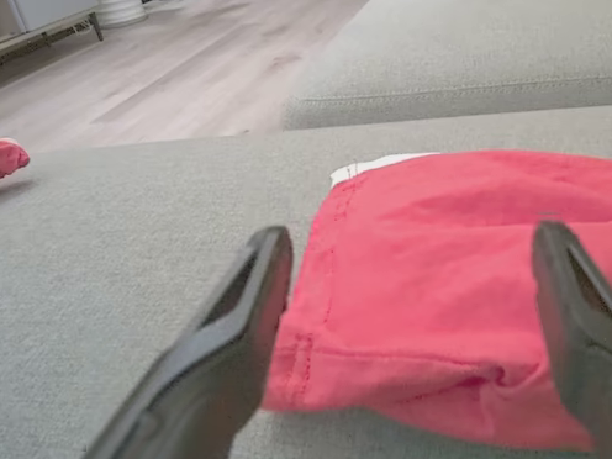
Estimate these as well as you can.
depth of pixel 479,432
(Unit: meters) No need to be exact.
about 0.17 m

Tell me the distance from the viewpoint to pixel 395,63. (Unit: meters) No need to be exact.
about 0.70 m

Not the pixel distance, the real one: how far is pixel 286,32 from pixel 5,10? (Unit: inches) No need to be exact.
about 47 in

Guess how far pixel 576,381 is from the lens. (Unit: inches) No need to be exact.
about 3 in

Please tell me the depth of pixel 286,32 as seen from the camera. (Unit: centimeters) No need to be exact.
about 261 cm

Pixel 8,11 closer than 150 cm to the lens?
no

